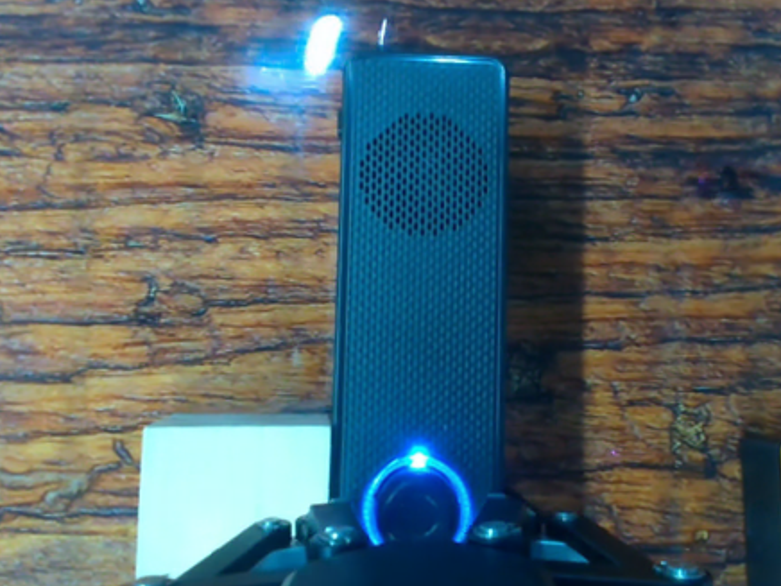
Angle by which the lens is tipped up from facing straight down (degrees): 8°
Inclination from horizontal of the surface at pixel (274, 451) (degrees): 3°
